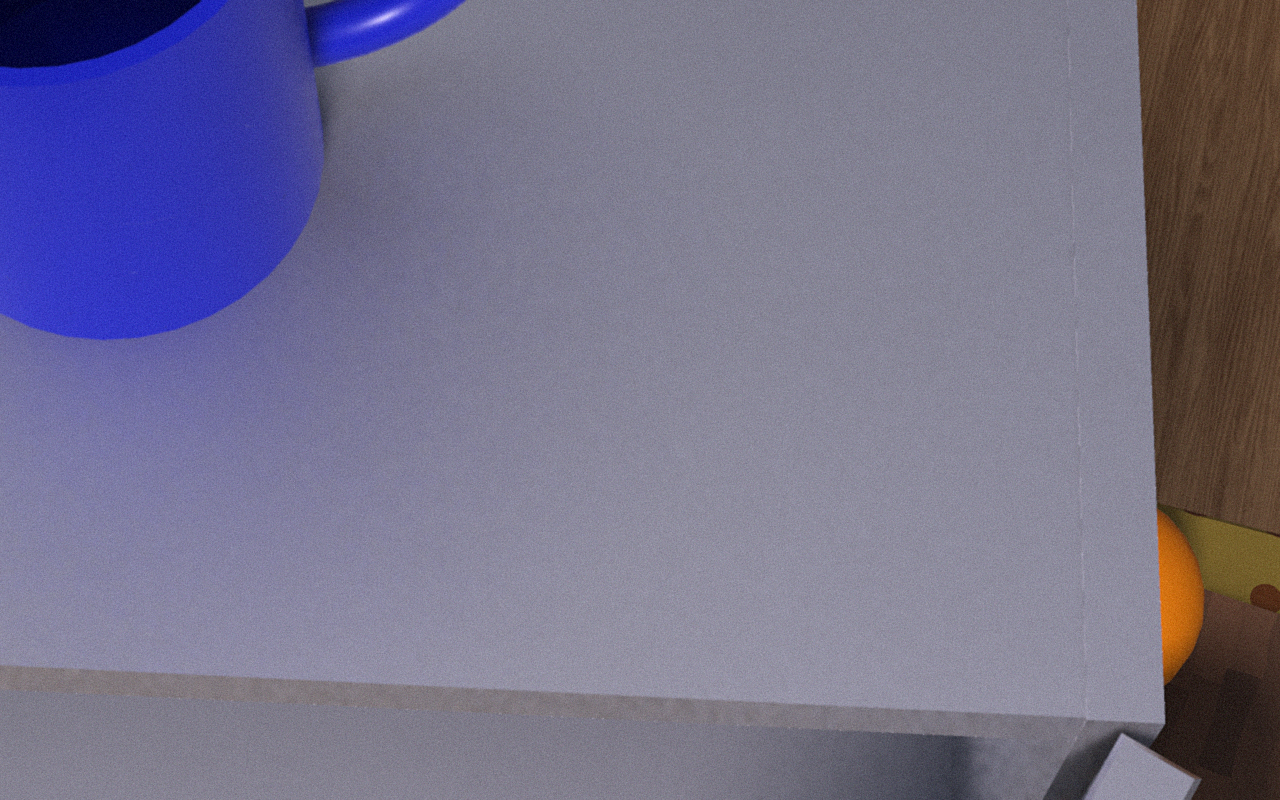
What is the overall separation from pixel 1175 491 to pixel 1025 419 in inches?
59.61

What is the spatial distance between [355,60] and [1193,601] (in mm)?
500

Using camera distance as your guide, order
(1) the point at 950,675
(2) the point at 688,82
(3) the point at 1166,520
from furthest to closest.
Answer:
(3) the point at 1166,520 → (2) the point at 688,82 → (1) the point at 950,675

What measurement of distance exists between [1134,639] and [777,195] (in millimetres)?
96

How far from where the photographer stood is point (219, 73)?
0.399 metres

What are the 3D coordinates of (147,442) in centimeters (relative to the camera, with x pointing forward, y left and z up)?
(44.6, 7.9, -0.7)

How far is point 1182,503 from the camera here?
1.929 m

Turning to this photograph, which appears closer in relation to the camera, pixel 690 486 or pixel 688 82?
pixel 690 486

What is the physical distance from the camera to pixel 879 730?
0.441 meters

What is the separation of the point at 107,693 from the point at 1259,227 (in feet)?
5.509

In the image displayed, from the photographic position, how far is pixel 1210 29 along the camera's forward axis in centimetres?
209.1

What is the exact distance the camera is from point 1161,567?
0.897 meters

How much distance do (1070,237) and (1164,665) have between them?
1.510 ft

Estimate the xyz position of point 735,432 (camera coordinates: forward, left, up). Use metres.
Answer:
(0.449, -0.015, -0.005)

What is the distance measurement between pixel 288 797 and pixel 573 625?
0.170 m

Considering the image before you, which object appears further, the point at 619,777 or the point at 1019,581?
the point at 619,777

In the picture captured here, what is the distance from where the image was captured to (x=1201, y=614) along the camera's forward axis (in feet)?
2.984

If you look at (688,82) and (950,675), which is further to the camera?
(688,82)

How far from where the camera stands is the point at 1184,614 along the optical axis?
0.899 m

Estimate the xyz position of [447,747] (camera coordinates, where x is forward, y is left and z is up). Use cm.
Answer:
(59.1, 4.1, -7.4)

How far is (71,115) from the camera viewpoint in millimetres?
388

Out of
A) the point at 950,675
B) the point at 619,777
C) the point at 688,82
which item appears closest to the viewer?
the point at 950,675

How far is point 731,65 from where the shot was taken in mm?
478
